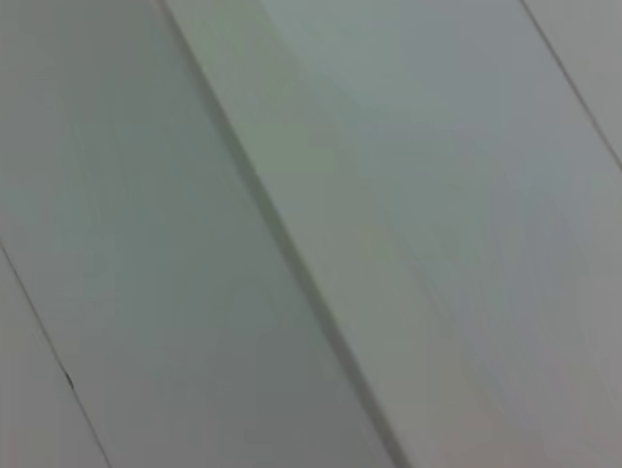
How long would a straight line from the surface at <222, 275> to the surface at <252, 214> be? ~0.10 m
How far is it from the surface at <311, 75> over to the surface at <294, 246>? ~0.45 m
How far away does the surface at <222, 275> sit from the point where this was shot? ~1.43 m
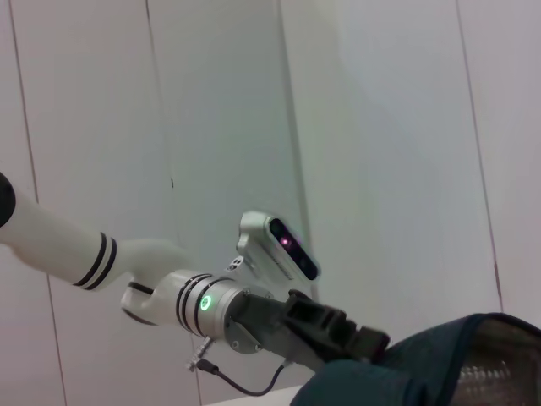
How long would a straight line from the surface at <105, 112> to the surface at <270, 182> be? ~0.52 m
How far is it from the surface at <213, 211> over to the surface at <330, 125>? ~0.47 m
How far away does the surface at <330, 125> sit from the point where this was shot? ~1.22 m
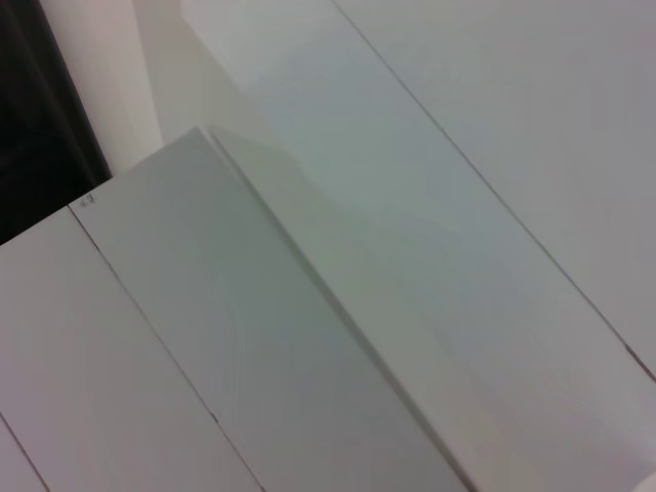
How long would a straight line from the surface at <15, 187> to the surface at <290, 220> be? ~2.69 m
How far is it from the surface at <542, 371> over to the surface at <331, 373>? ~0.68 m
How far away does the surface at <542, 371> sit from the point where this was shot? ~0.83 m
